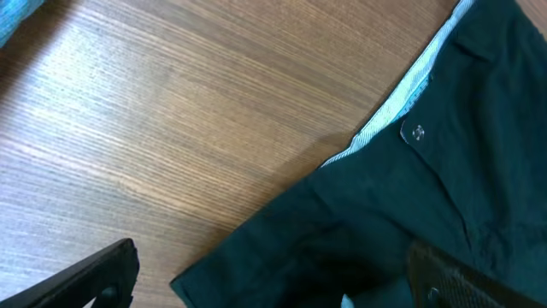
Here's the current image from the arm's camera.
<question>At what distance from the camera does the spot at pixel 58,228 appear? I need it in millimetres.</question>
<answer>194 mm</answer>
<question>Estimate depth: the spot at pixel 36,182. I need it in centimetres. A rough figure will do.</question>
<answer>19 cm</answer>
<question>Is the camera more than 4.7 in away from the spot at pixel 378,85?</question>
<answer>Yes</answer>
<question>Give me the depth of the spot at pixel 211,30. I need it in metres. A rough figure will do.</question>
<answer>0.22 m</answer>
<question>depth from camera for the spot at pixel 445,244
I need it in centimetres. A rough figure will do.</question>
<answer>30 cm</answer>
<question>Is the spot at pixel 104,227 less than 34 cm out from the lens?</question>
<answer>Yes</answer>
